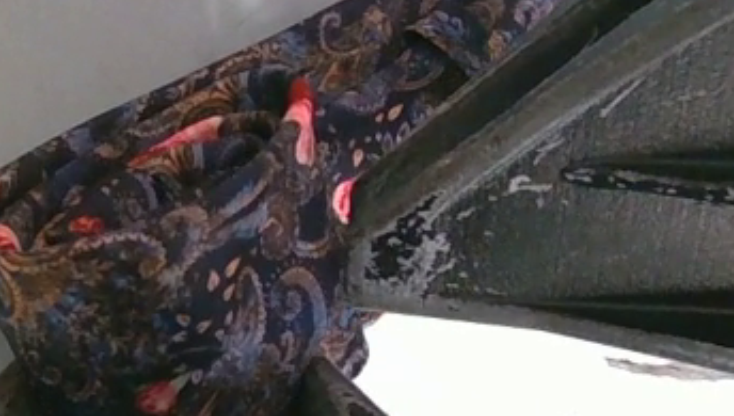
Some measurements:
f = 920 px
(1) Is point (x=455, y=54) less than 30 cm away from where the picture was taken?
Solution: Yes.
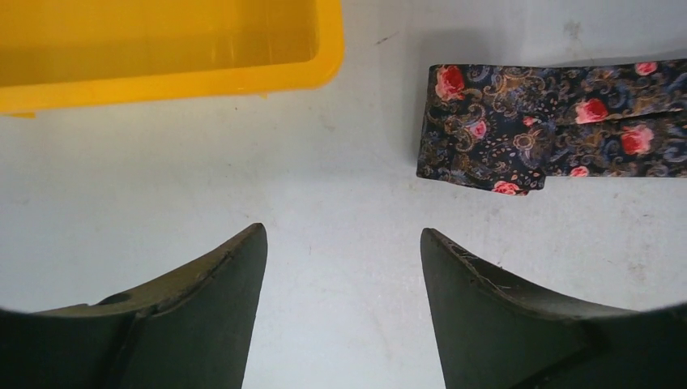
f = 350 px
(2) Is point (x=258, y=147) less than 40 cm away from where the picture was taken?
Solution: Yes.
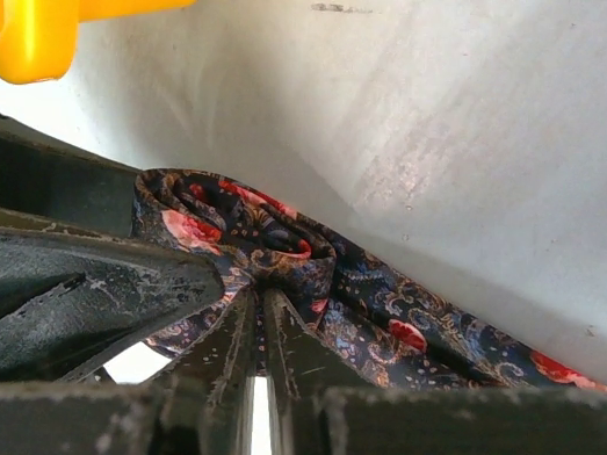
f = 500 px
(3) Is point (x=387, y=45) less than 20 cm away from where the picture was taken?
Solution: Yes.
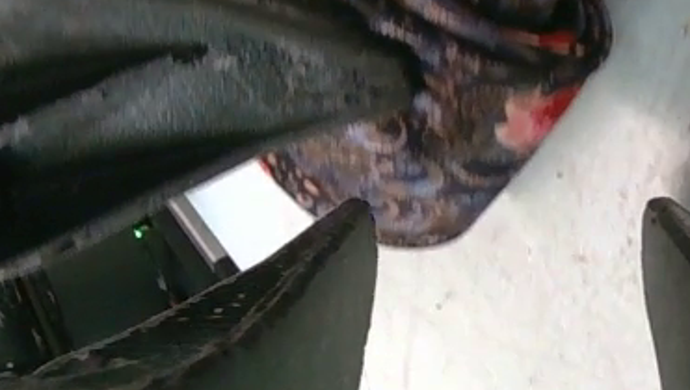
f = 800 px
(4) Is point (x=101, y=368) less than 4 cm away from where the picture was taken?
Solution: No.
